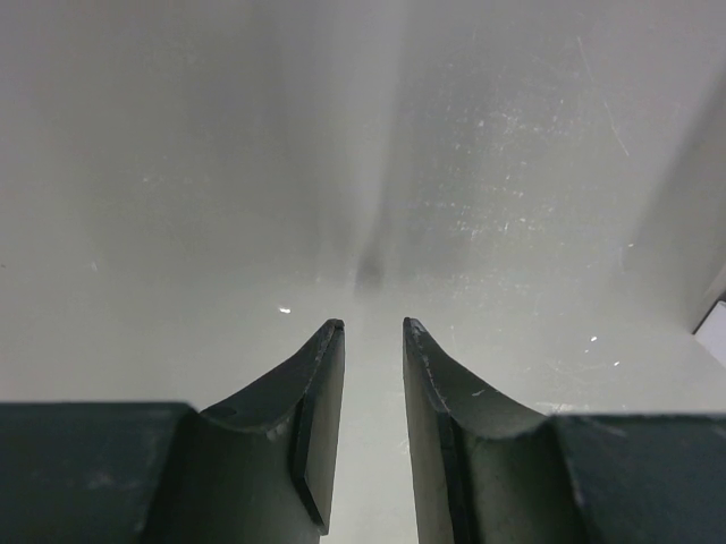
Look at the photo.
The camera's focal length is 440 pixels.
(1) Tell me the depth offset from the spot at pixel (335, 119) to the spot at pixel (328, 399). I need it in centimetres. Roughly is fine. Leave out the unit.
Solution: -3
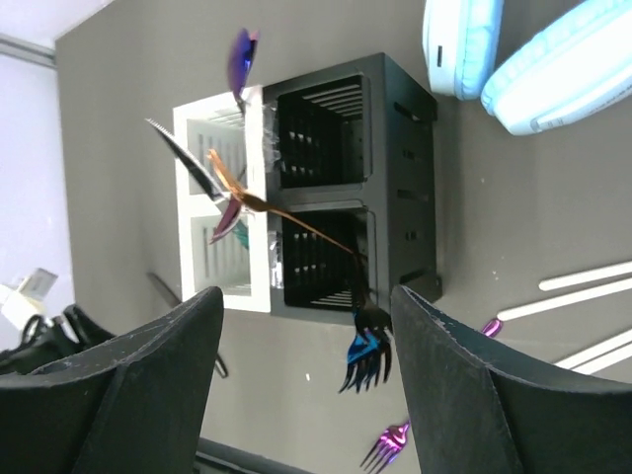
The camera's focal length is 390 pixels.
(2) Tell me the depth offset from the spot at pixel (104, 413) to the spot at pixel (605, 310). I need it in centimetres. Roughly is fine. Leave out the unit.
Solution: 24
